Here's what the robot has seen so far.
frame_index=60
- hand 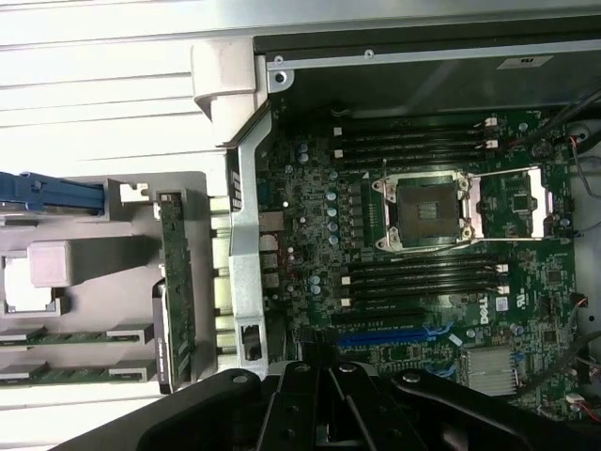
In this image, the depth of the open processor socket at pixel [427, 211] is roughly 35.2 cm.
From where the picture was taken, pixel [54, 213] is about 28.1 cm away.
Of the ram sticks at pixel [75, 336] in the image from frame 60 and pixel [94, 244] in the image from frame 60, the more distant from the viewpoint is the ram sticks at pixel [75, 336] in the image from frame 60.
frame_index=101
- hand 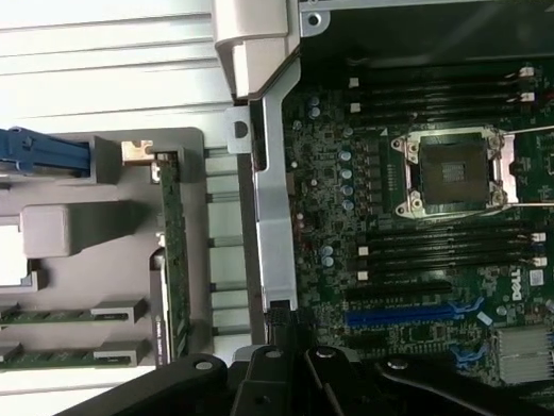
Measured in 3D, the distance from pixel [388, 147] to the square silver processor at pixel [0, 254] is 34.0 cm.
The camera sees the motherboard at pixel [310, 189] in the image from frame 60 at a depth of 35.2 cm.
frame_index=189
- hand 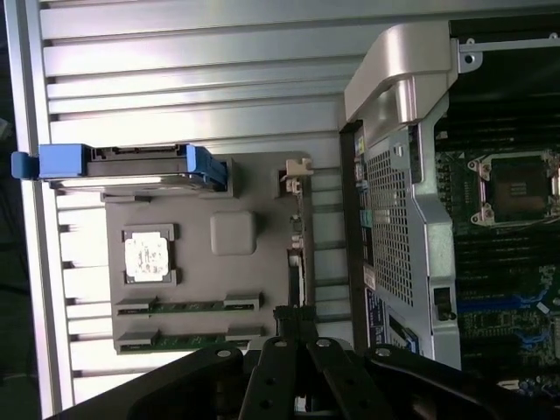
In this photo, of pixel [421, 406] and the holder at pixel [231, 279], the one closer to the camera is pixel [421, 406].
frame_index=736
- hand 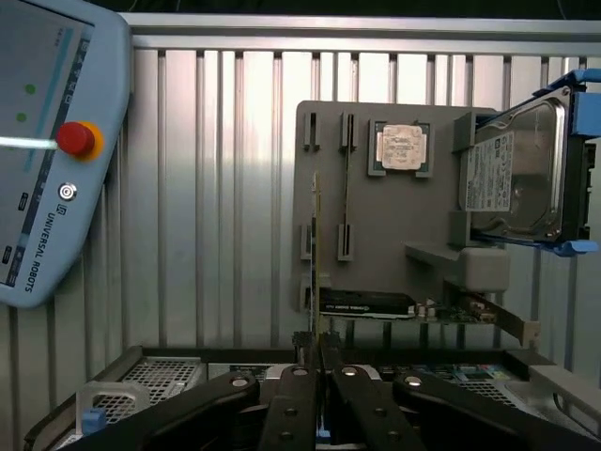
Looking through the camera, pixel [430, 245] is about 37.7 cm away.
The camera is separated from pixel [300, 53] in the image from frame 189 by 37.0 cm.
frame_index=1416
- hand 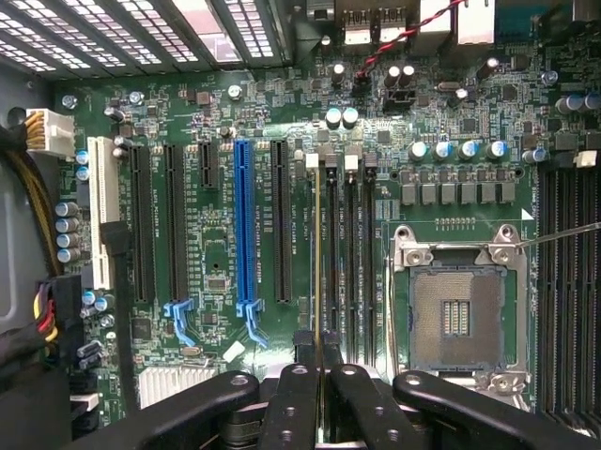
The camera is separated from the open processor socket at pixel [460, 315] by 20.4 cm.
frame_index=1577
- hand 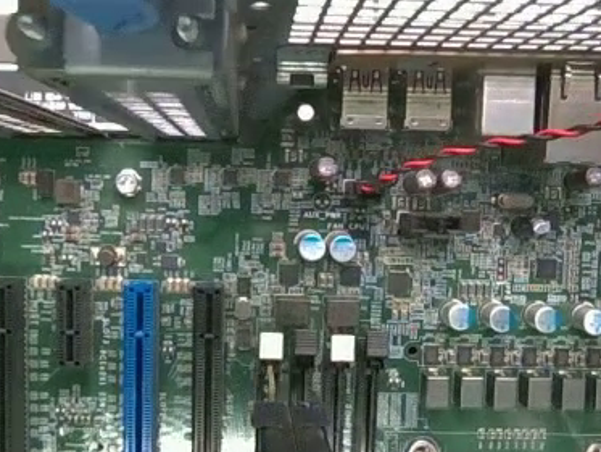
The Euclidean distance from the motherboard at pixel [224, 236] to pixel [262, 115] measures 3.8 cm.
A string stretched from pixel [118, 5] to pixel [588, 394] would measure 18.6 cm.
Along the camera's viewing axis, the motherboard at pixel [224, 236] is 19.3 cm out.
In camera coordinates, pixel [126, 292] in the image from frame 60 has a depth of 36.3 cm.
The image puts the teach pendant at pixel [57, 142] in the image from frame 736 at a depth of 32.3 cm.
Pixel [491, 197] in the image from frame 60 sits 35.5 cm from the camera.
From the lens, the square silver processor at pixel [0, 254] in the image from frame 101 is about 34.8 cm away.
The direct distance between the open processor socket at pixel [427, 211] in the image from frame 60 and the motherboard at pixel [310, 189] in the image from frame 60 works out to 11.3 cm.
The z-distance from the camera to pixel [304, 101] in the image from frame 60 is 28.5 cm.
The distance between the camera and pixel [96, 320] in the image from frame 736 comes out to 38.8 cm.
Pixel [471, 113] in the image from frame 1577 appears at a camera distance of 17.7 cm.
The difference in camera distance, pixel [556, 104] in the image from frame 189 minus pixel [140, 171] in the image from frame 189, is 13.2 cm.
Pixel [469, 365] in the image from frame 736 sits 37.1 cm from the camera.
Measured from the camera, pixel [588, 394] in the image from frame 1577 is 20.1 cm away.
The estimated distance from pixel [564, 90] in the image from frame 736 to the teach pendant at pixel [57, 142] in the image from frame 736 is 39.4 cm.
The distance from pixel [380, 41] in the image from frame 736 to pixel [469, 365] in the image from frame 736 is 34.4 cm.
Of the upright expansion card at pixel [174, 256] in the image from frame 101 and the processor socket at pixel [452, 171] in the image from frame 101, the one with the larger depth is the processor socket.
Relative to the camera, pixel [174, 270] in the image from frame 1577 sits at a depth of 19.2 cm.
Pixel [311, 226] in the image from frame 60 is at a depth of 35.3 cm.
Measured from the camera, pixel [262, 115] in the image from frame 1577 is 19.0 cm away.
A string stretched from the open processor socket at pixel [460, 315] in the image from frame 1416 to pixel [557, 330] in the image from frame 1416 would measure 5.2 cm.
